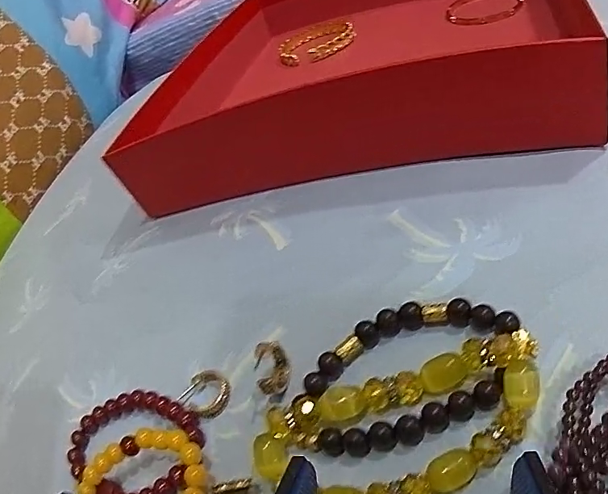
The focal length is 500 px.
Prompt: Quick one: pixel (80, 424) or pixel (219, 62), which is farther out from the camera?
A) pixel (219, 62)
B) pixel (80, 424)
Response: A)

Prompt: depth from camera for the red tray at (414, 127)
A) 20 cm
B) 32 cm
Response: A)

Prompt: So is pixel (44, 202) further from the camera than 22 cm, would you say?
A) No
B) Yes
Response: B)

Prompt: What's the camera's distance to pixel (185, 198)?
A) 56 cm
B) 12 cm
C) 118 cm
D) 26 cm
Response: D)

